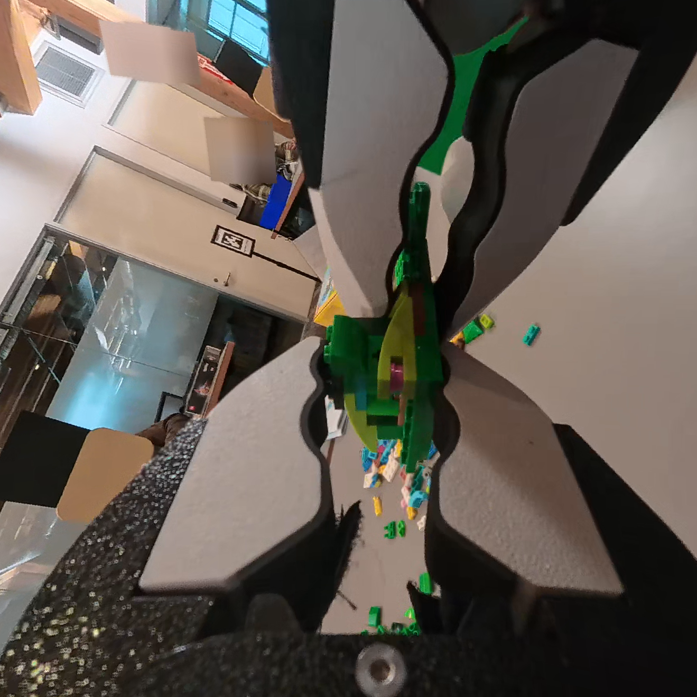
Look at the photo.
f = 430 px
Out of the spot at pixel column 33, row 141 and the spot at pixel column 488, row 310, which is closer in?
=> spot at pixel column 488, row 310
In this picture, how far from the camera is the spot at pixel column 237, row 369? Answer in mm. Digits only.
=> 4281
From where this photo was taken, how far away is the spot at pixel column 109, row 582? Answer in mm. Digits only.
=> 62
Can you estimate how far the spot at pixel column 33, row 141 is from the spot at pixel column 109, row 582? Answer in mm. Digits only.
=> 5234
